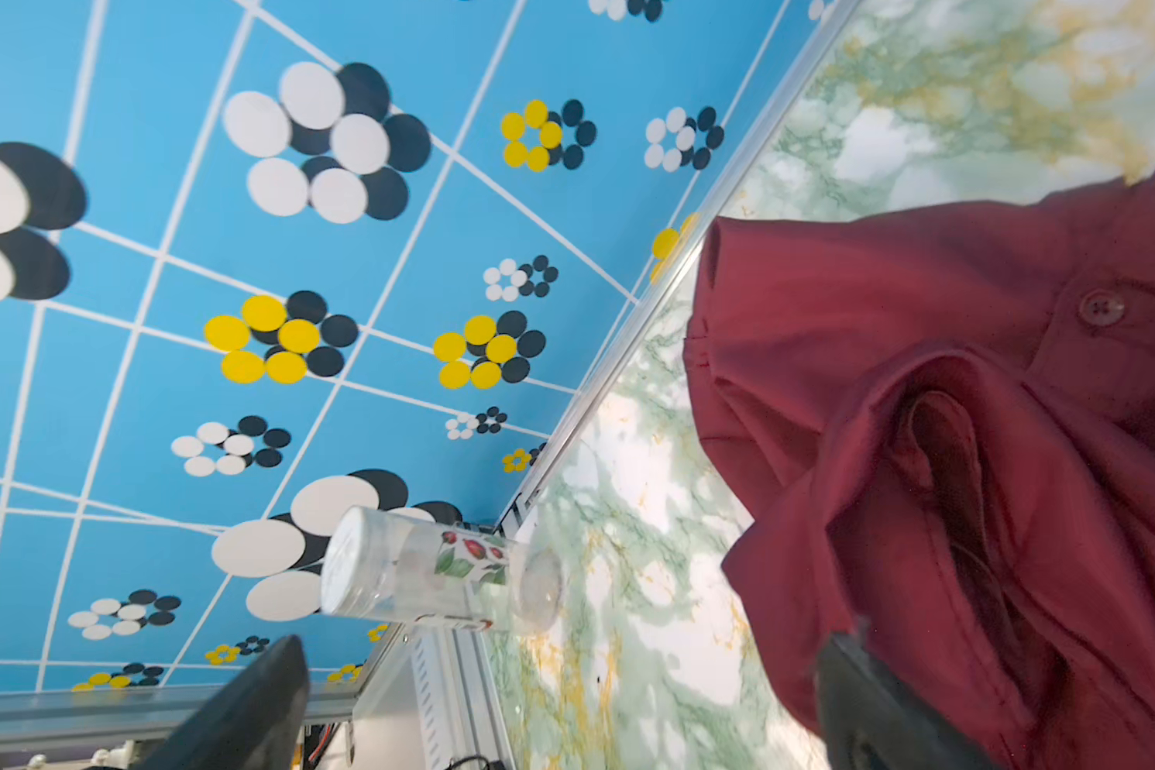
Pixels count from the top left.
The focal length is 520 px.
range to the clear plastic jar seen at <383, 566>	32.7 cm
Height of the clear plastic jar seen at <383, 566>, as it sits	16.9 cm
